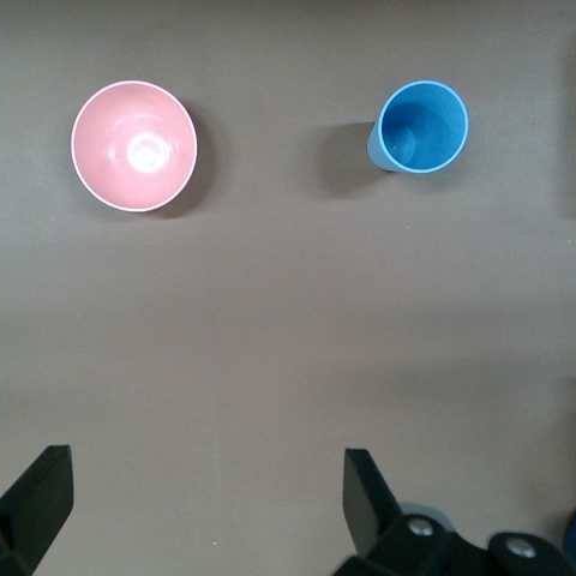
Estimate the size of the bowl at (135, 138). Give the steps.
Real size ≈ 13.9 cm
Edges: (134, 81), (134, 211)
Apparent size = 211 - 81 = 130 px
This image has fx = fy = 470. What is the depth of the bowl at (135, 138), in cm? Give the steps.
Depth = focal length × real size / apparent size = 470 × 13.9 / 130 = 50.3 cm
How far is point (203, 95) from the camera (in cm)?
53.8
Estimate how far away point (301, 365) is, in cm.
58.2
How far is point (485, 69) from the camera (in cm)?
52.2
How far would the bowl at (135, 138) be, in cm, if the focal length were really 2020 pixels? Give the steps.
Depth = focal length × real size / apparent size = 2020 × 13.9 / 130 = 216.0 cm
